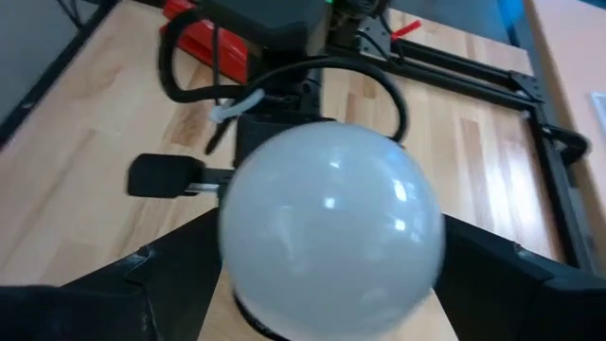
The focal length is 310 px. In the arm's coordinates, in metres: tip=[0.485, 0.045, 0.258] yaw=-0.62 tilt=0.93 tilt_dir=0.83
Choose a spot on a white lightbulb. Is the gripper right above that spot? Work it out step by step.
White lightbulb: pixel (331, 223)
Where the gripper would land: (331, 219)
Gap right in the image ≈ -0.007 m
Gap up in the image ≈ -0.014 m
Image right, in the arm's axes = (cos(yaw), sin(yaw)) = (cos(-0.62), sin(-0.62)) = (0.814, -0.581)
Image up, in the arm's axes = (-sin(yaw), cos(yaw)) = (0.581, 0.814)
Move = gap right · image right + gap up · image up = -0.007 · (0.814, -0.581) + (-0.014) · (0.581, 0.814) = (-0.014, -0.007) m
New position = tip + move = (0.485, 0.045) + (-0.014, -0.007) = (0.471, 0.038) m
Length of the move = √((-0.014)² + (-0.007)²) = 0.016 m
Lined up (within 0.02 m)? 0.016 < 0.02, so yes
